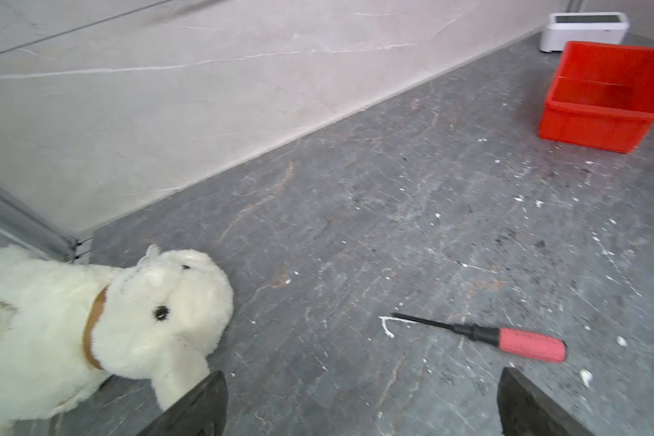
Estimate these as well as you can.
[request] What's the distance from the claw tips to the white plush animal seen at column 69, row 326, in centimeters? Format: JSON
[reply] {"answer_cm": 31.7}
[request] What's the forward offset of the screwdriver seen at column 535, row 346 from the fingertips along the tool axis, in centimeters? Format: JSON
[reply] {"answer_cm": 12.3}
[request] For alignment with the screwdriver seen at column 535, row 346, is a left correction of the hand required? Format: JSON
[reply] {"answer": false}
